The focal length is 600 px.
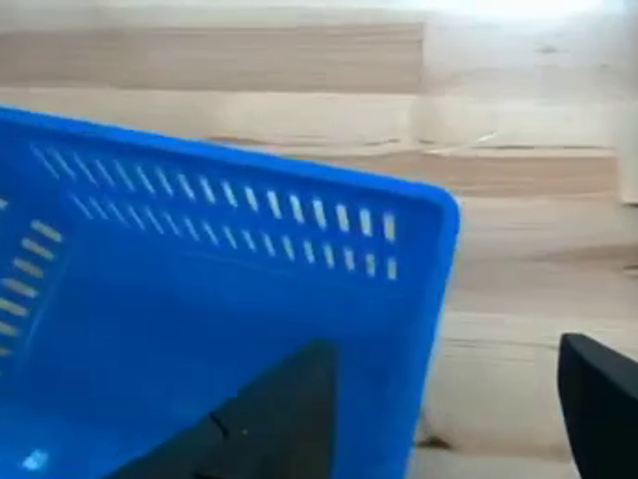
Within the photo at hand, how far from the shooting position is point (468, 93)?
235mm

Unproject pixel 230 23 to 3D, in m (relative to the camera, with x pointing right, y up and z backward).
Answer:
(-0.037, 0.094, -0.272)

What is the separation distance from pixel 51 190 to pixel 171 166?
58 mm

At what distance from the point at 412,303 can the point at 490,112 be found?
88 mm

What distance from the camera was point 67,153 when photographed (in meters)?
0.194

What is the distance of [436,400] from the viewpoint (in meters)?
0.191

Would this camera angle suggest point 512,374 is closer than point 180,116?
Yes

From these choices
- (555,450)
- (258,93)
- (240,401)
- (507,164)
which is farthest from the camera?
(258,93)

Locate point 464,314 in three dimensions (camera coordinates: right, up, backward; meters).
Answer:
(0.050, -0.025, -0.200)

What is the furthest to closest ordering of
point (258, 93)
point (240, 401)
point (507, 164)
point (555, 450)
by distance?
point (258, 93) → point (507, 164) → point (555, 450) → point (240, 401)

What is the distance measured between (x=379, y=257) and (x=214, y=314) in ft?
0.207

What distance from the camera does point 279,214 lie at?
187 mm

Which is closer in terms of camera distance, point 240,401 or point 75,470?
point 240,401

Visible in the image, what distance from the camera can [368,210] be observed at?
0.170 m

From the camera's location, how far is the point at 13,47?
0.944 ft

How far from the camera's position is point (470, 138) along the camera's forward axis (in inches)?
8.93

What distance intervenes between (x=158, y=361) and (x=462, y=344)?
0.102m

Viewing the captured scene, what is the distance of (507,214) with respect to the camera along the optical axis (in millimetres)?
212

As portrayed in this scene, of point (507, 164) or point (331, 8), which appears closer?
point (507, 164)

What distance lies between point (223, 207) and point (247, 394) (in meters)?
0.118

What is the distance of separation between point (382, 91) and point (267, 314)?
0.329ft

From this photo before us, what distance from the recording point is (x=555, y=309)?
19.5 cm

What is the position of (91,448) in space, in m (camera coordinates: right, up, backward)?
(-0.072, -0.067, -0.204)
